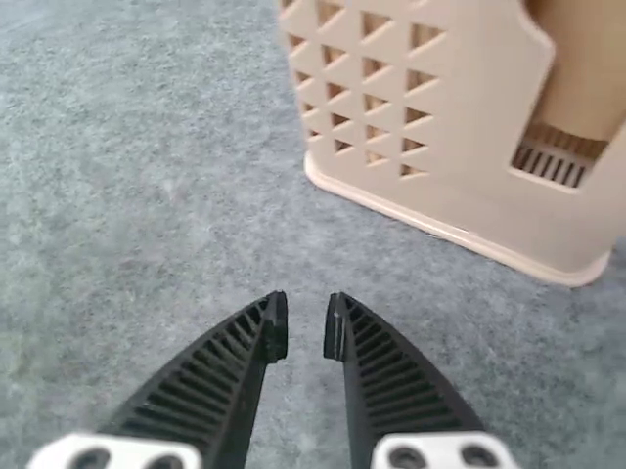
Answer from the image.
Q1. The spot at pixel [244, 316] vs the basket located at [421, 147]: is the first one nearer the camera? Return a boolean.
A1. true

